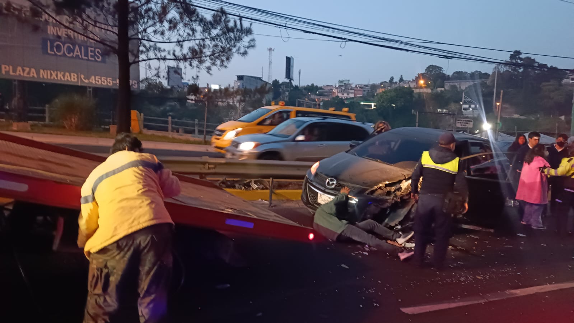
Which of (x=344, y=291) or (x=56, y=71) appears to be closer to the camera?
(x=344, y=291)

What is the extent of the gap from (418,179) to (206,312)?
10.0 ft

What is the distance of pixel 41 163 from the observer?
3.97 metres

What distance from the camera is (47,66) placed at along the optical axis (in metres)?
24.1

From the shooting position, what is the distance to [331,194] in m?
6.52

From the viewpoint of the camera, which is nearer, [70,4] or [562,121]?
[70,4]

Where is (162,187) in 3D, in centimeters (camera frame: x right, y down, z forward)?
(-89, 19, 329)

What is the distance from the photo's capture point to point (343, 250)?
588cm

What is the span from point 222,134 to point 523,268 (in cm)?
1111

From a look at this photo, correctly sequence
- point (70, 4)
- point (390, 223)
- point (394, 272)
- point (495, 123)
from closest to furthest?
point (394, 272), point (390, 223), point (70, 4), point (495, 123)

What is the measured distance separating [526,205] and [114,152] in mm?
7030

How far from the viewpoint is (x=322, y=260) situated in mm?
5512

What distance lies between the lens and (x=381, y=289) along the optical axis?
4.75 m

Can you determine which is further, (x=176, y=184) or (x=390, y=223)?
(x=390, y=223)

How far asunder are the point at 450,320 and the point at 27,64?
25.3 m

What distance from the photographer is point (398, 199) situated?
6398 millimetres

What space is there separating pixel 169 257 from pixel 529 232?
667cm

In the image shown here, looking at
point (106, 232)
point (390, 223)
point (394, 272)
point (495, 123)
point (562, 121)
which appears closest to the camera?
point (106, 232)

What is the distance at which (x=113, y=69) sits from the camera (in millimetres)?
26031

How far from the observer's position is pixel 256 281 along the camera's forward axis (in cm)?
471

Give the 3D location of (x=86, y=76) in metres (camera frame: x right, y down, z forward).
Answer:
(-11.00, -4.67, 25.19)

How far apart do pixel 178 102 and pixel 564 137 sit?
22.4m

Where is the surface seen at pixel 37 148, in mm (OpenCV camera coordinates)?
(-2697, -136, 4953)
